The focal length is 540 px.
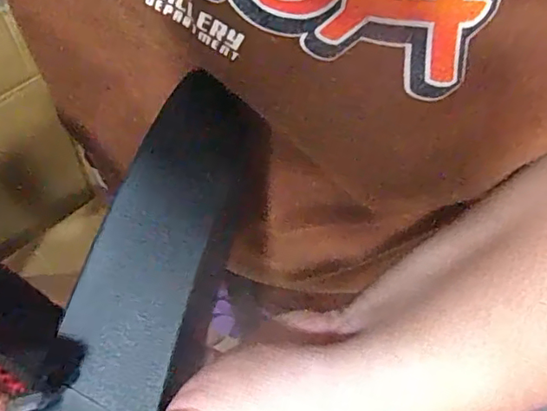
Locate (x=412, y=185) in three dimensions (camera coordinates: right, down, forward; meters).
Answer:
(0.052, -0.007, 0.215)

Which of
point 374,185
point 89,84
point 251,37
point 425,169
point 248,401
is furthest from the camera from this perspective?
point 89,84

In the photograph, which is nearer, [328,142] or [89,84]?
[328,142]

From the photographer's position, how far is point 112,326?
0.561ft

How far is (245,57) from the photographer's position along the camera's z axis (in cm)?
18.2

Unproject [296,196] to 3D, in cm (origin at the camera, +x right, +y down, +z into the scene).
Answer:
(1.0, -0.4, 25.1)

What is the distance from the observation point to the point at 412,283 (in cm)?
17.9

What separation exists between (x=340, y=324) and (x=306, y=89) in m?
0.077

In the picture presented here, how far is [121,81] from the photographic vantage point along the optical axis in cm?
25.0

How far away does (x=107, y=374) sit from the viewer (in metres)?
0.166

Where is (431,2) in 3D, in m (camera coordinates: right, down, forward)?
(0.039, -0.051, 0.144)

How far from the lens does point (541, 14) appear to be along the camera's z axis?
0.141 m

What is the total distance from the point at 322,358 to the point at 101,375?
71 millimetres

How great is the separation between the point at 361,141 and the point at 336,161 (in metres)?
0.020

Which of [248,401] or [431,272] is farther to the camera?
[431,272]

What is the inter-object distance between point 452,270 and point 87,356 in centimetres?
11.9

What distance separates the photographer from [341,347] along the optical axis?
0.155 metres

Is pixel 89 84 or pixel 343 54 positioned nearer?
pixel 343 54

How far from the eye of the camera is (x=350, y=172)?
0.222 meters

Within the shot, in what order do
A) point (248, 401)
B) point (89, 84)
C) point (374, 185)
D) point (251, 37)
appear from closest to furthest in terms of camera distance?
1. point (248, 401)
2. point (251, 37)
3. point (374, 185)
4. point (89, 84)

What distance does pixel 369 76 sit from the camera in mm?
166

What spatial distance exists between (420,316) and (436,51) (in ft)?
0.241
